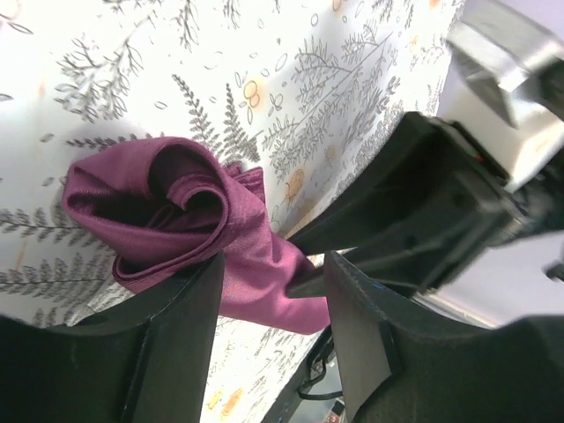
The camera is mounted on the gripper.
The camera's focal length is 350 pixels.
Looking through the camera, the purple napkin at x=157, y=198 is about 0.118 m away.
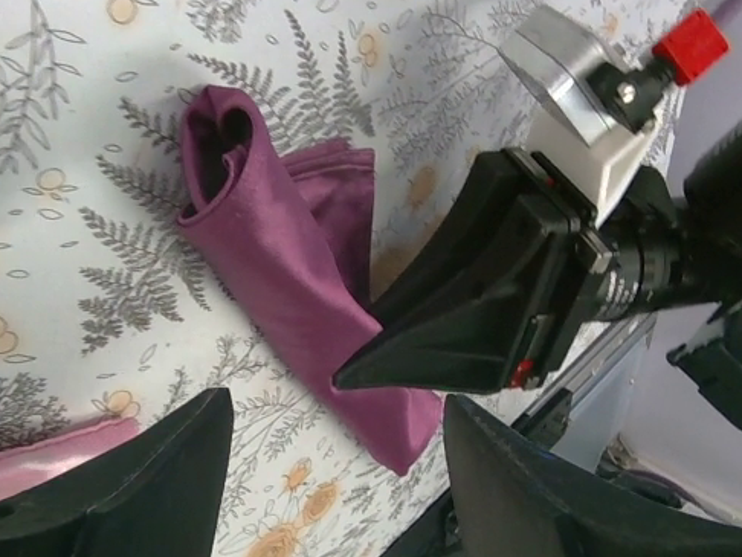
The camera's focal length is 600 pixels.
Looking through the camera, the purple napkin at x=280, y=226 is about 0.217 m away.
